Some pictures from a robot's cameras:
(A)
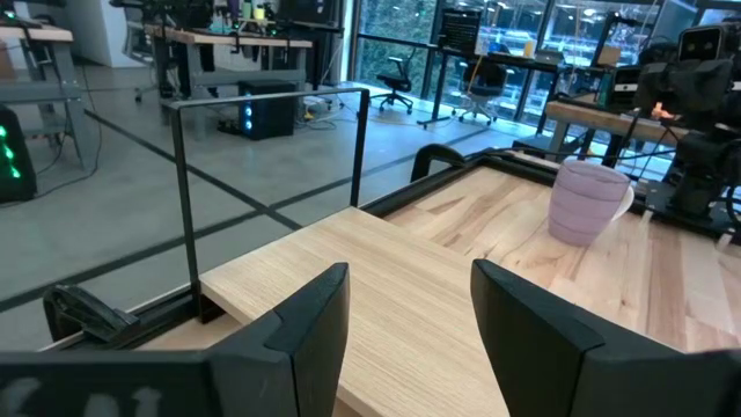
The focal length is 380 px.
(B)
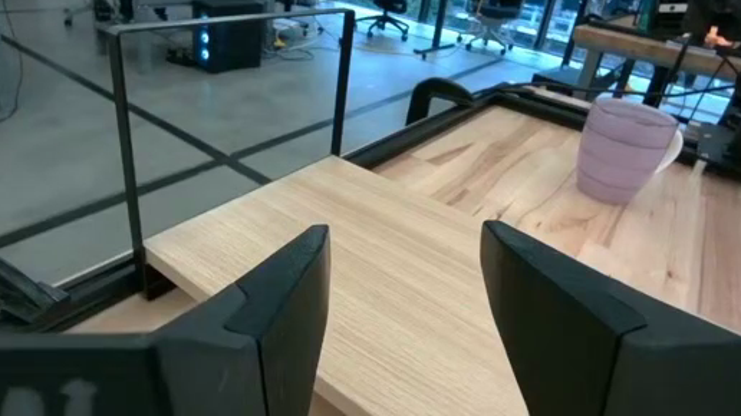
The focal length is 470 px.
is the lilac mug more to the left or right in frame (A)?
Right

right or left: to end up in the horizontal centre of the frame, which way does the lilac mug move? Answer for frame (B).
Left

